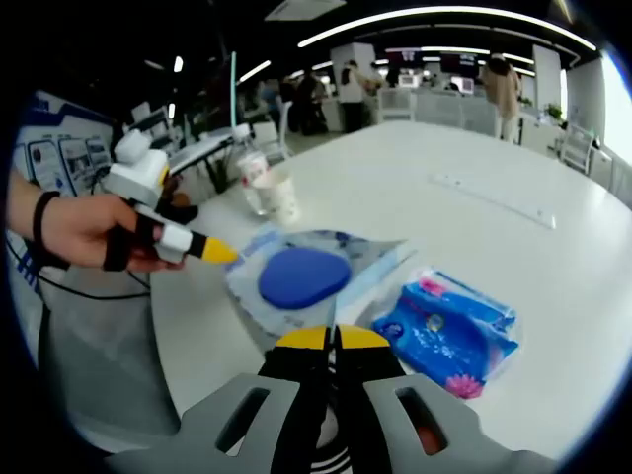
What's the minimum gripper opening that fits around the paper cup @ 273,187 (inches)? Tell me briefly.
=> The paper cup @ 273,187 has a width of 2.2 in.
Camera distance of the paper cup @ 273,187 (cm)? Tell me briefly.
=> In this image, the depth of the paper cup @ 273,187 is roughly 30.3 cm.
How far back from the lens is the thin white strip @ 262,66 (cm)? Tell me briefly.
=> Along the camera's viewing axis, the thin white strip @ 262,66 is 341.7 cm out.
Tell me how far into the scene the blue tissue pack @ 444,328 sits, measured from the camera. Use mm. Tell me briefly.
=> The blue tissue pack @ 444,328 has a depth from the camera of 158 mm.
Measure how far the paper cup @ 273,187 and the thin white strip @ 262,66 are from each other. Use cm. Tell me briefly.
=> The paper cup @ 273,187 and the thin white strip @ 262,66 are 494.3 cm apart.
